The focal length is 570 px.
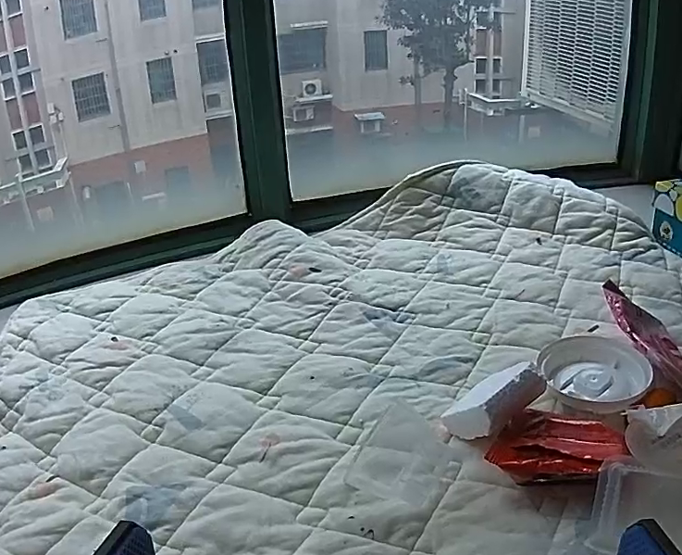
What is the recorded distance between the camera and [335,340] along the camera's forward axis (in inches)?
19.91

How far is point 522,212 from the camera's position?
27.09 inches

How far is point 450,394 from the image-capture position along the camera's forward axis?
43.1 centimetres

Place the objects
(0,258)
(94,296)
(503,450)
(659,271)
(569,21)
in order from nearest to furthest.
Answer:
(503,450) < (659,271) < (94,296) < (0,258) < (569,21)

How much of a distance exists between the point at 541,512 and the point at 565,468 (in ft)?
0.108

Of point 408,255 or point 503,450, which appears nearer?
point 503,450

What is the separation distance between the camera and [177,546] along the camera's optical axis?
32.1 cm

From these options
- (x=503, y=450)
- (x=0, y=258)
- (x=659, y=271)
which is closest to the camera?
(x=503, y=450)

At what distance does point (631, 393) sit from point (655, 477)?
0.116 meters

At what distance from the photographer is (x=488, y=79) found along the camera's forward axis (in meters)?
0.761

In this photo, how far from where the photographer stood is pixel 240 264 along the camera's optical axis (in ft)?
2.086

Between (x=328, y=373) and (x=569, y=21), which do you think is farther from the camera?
(x=569, y=21)

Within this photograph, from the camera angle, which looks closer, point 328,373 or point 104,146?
point 328,373

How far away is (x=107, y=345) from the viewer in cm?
52.5

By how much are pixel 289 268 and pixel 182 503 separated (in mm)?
304

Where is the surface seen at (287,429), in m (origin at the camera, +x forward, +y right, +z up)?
(0.409, -0.040, -0.111)

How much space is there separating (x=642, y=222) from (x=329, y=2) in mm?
480

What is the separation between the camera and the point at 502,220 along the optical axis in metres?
0.688

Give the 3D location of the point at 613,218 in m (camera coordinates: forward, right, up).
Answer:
(0.656, 0.338, 0.083)

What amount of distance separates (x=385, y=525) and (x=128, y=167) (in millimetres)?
541

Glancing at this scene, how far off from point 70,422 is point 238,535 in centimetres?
19.9

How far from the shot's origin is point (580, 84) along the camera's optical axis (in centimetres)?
80.4

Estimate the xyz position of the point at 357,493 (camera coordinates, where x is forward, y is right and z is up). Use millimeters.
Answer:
(350, 10, -139)
